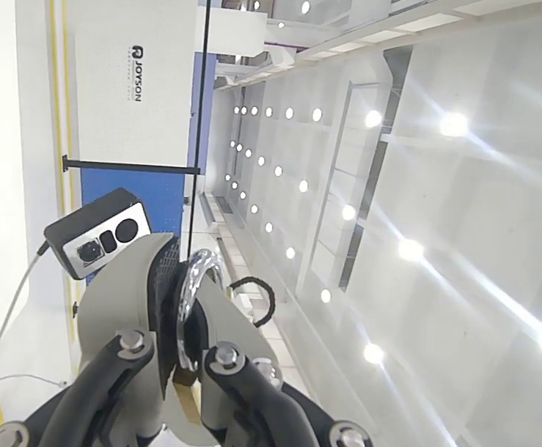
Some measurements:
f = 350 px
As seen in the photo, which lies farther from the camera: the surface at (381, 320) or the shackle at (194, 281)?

The surface at (381, 320)

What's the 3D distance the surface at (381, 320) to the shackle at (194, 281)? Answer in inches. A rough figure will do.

234 in

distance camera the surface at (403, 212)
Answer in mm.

5542 mm

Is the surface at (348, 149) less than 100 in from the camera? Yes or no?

No

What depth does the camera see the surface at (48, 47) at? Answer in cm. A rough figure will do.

238 cm

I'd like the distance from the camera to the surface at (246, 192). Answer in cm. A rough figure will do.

853 cm

